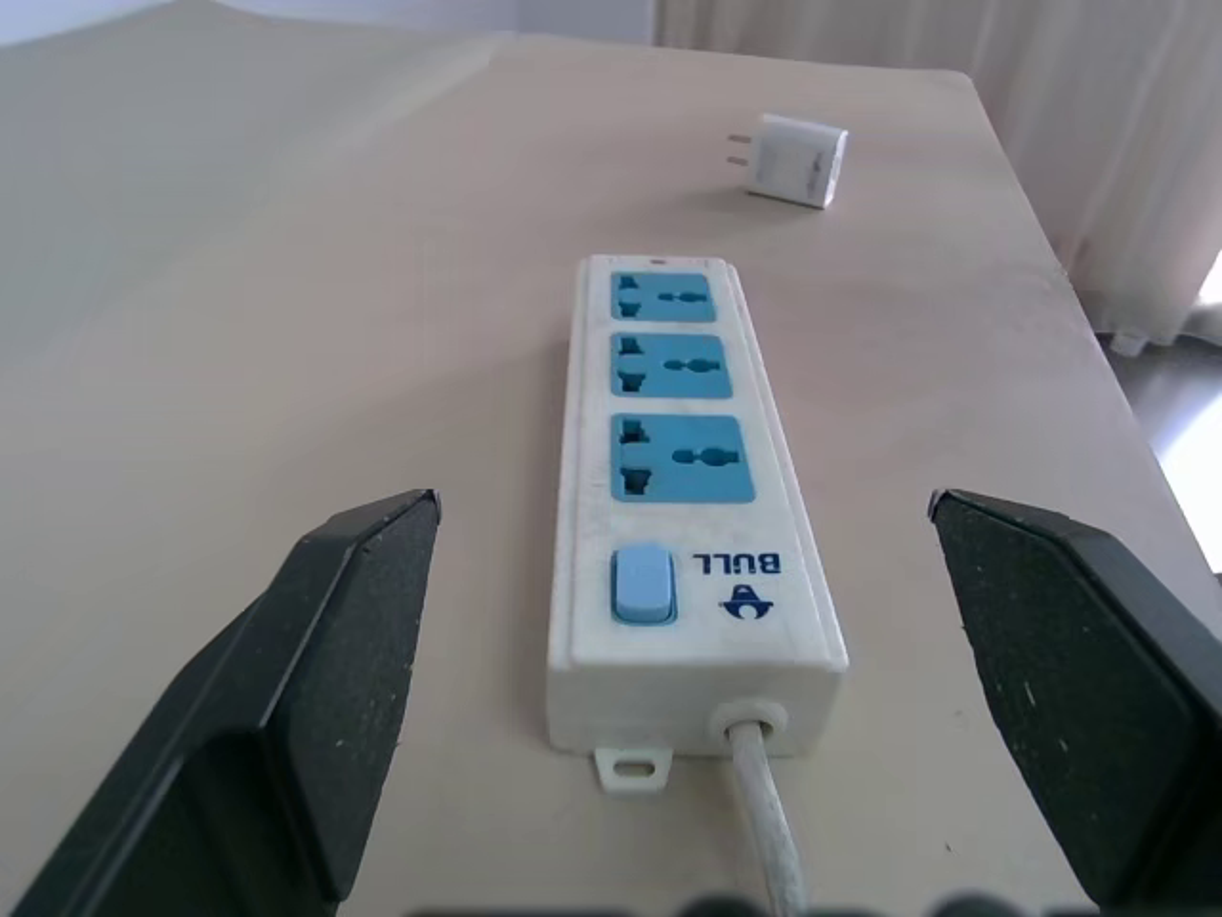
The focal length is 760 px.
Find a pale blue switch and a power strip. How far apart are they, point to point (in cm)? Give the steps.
Pale blue switch: at (642, 574), depth: about 15.0 cm
Power strip: at (694, 619), depth: about 14.6 cm
Difference in the image plane: about 1.3 cm
Depth difference = 15.0 - 14.6 = 0.4 cm
Total distance = sqrt(difference in the image plane^2 + depth difference^2) = sqrt(1.3^2 + 0.4^2) = 1.4 cm
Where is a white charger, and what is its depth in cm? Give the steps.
Location: (795, 157)
Opposite edges: (774, 198), (792, 118)
Size in pixels = sqrt((792 - 774)^2 + (198 - 118)^2) = 82 px
Actual size: about 3.9 cm
Depth = focal length * actual size / size in pixels = 760 * 3.9 / 82 = 36.1 cm
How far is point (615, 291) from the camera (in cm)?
24.5
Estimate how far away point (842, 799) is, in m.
0.16
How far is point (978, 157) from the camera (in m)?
0.45
